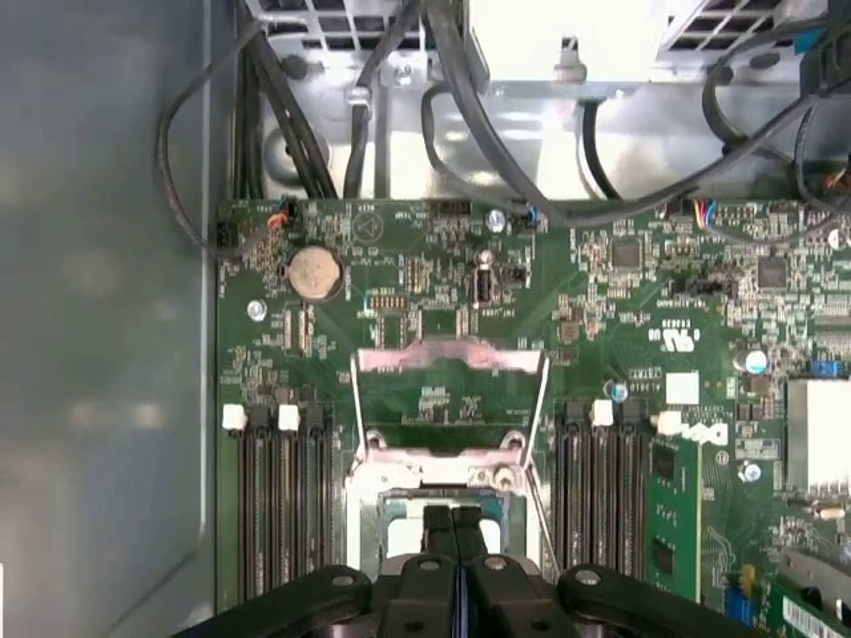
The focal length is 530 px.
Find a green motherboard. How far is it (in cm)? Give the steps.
Pixel: (657, 326)
Edges: (220, 415), (788, 418)
Apparent span = sqrt((788 - 220)**2 + (418 - 415)**2) = 568 px
True span ~ 21.9 cm
Depth = focal length * true span / apparent span = 530 * 21.9 / 568 = 20.4 cm
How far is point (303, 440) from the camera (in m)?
0.204
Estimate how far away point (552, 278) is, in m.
0.209
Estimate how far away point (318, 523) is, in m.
0.207
